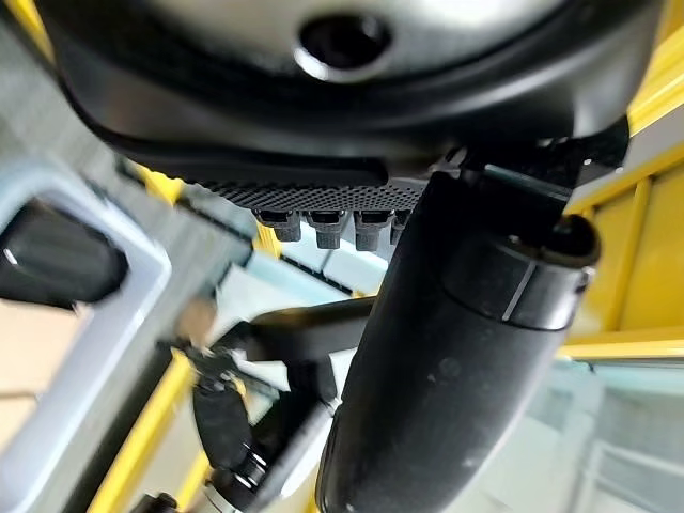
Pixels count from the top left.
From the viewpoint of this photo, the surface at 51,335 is 57.9 centimetres away.
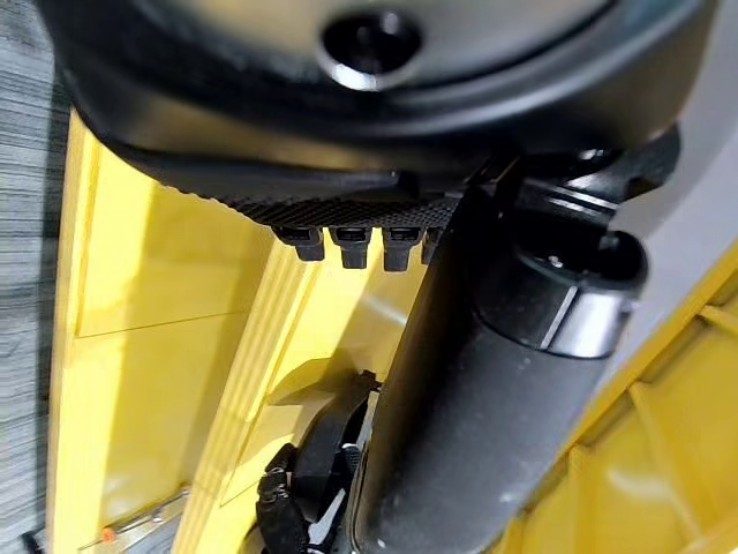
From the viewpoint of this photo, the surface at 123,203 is 53.0 centimetres away.
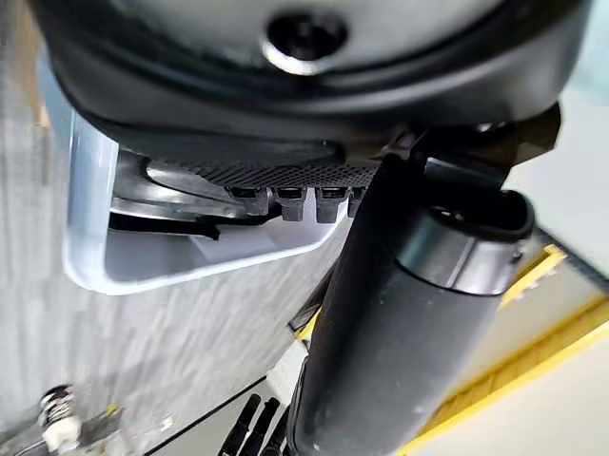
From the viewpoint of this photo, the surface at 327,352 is 8.6 centimetres away.
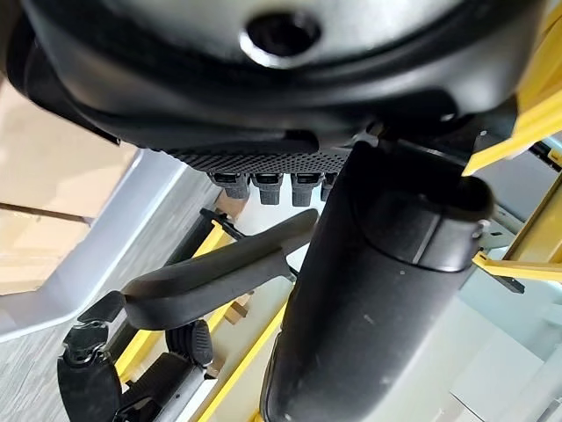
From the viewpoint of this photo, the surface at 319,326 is 7.1 centimetres away.
